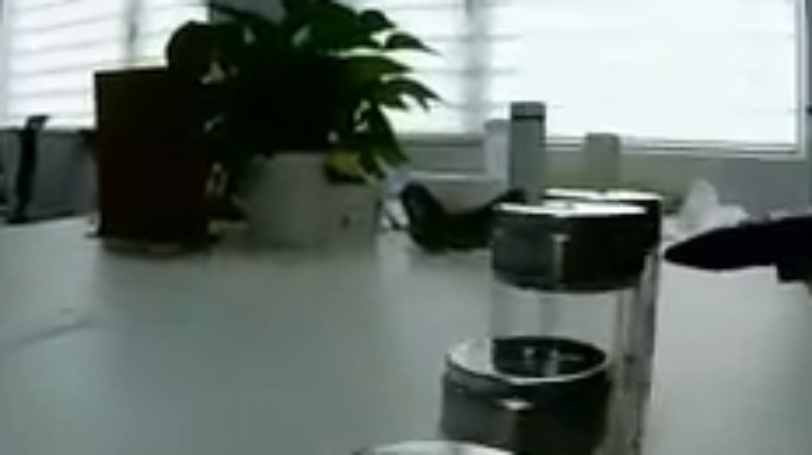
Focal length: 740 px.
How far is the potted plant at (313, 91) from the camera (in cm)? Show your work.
Real size ≈ 32.7 cm
Edges: (280, 16), (373, 228)
Apparent size = sqrt((373 - 280)^2 + (228 - 16)^2) = 232 px
Distance = focal length * real size / apparent size = 740 * 32.7 / 232 = 104.3 cm
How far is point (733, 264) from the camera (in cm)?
42.1
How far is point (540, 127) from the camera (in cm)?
121.8
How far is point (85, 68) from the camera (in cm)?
338.8
